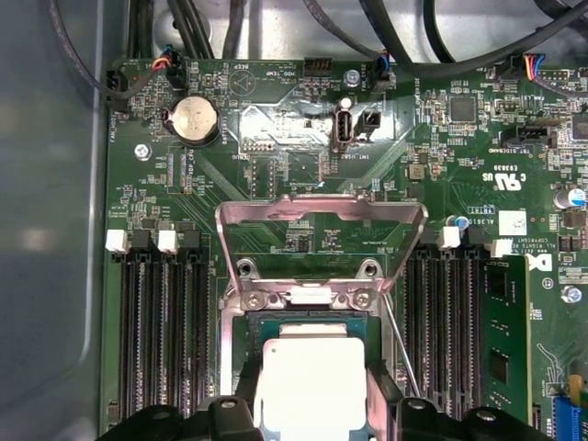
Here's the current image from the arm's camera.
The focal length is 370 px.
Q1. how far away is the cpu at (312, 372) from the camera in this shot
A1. 5.8 inches

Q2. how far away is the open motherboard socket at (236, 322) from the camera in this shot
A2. 6.3 inches

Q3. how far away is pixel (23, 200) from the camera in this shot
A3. 4.5 inches

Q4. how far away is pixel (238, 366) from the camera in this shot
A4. 6.3 inches

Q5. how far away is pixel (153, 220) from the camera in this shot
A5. 6.4 inches

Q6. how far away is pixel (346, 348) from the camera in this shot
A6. 5.9 inches

